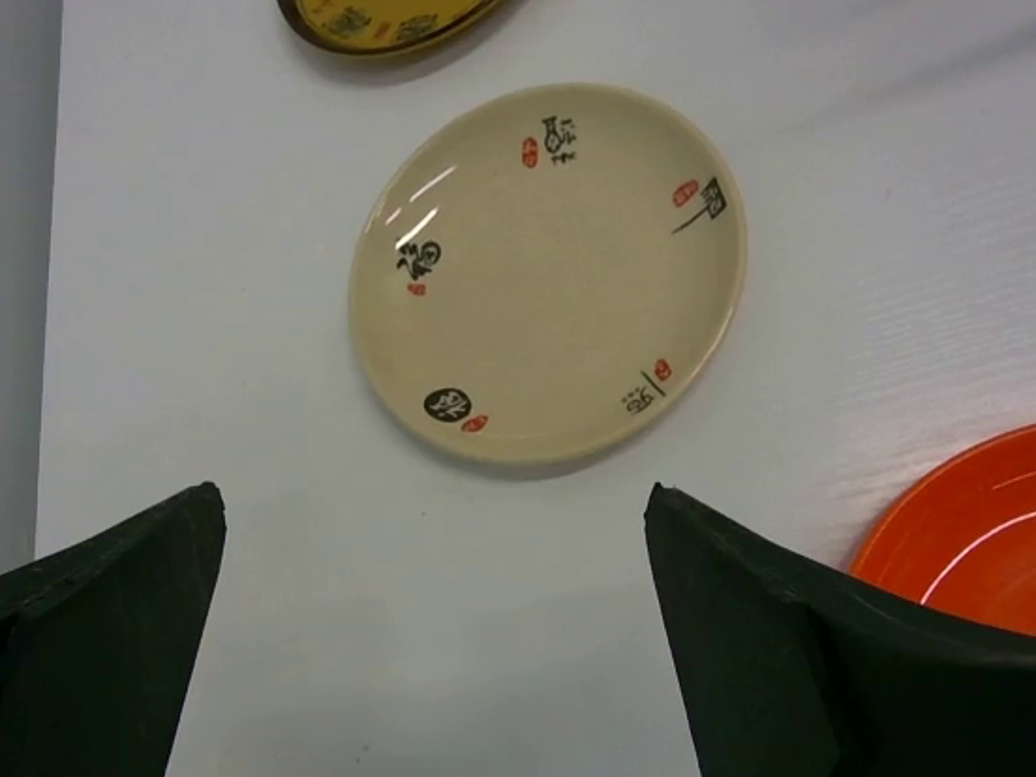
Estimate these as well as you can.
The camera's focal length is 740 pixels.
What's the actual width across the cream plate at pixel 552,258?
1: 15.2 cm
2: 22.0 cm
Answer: 1
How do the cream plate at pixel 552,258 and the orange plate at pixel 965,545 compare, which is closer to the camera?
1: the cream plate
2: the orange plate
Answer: 2
